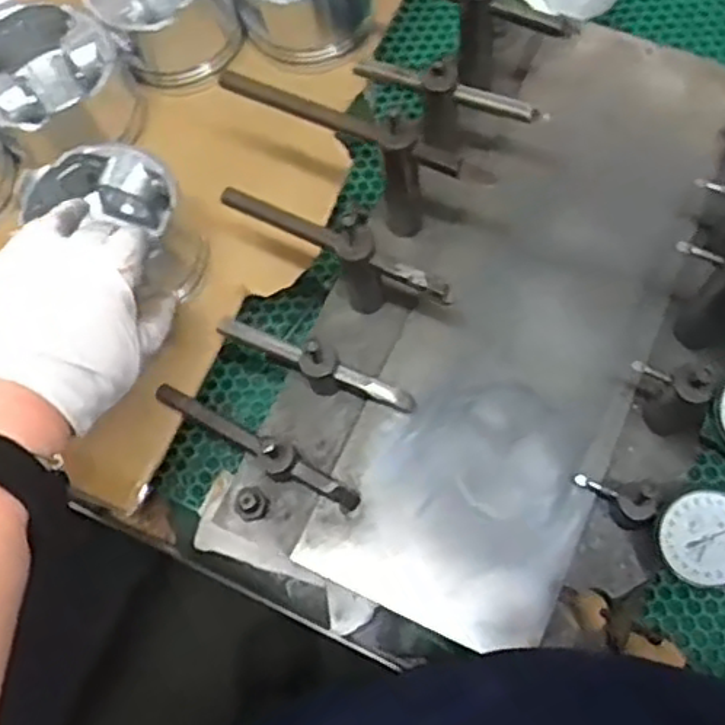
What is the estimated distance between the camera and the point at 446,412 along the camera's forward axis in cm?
51.2

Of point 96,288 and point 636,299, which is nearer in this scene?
point 96,288

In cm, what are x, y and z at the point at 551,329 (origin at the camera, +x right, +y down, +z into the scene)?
(12.1, -2.1, 52.4)

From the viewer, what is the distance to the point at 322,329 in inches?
21.84

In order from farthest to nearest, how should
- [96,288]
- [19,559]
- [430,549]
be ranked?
[430,549] → [96,288] → [19,559]

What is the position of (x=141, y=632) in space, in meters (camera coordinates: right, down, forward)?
(-0.311, 0.381, 1.197)

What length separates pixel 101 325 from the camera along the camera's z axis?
0.437 metres

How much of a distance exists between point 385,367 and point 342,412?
0.133 feet

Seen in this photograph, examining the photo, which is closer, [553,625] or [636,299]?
[553,625]

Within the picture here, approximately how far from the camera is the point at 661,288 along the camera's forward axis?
53.4 centimetres

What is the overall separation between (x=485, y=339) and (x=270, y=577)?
9.69 inches

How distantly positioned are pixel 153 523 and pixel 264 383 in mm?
136

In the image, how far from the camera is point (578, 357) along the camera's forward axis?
516 mm

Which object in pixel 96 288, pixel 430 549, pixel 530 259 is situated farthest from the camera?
pixel 530 259

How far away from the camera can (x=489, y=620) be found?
1.556ft

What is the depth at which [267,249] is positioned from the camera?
587 millimetres

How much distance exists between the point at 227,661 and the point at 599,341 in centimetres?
88.1

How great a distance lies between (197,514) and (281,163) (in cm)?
27.3

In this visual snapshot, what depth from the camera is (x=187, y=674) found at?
1205 millimetres

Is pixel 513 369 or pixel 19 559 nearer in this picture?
pixel 19 559

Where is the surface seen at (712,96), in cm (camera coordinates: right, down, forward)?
(25.3, -19.2, 58.0)

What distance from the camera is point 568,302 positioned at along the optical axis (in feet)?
1.743

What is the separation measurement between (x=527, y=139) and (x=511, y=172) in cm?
2.7
